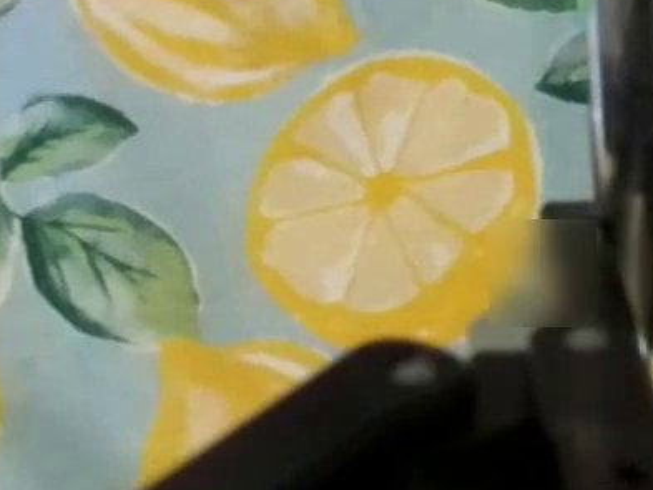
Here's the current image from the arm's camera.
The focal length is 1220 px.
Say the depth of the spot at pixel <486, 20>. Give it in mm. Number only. 313
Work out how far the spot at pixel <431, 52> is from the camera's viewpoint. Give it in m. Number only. 0.316
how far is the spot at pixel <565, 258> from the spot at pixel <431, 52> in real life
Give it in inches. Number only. 6.8
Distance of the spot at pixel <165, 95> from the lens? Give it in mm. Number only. 330
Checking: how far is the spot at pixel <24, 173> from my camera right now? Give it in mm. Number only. 339
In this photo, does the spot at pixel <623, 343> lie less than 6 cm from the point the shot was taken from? No
